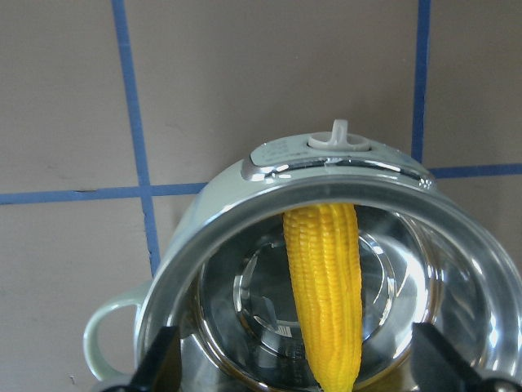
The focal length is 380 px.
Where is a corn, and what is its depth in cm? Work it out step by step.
Pixel: (321, 233)
Edges: (294, 300), (360, 295)
Size in pixels = √((360 − 294)² + (300 − 295)²) = 66 px
True size ≈ 4.4 cm
Depth = focal length × true size ÷ size in pixels = 380 × 4.4 ÷ 66 = 25.3 cm
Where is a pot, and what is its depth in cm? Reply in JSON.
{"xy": [435, 269], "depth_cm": 26.2}
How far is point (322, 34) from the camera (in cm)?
28.9
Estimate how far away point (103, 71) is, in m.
0.295
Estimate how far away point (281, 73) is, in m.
0.296
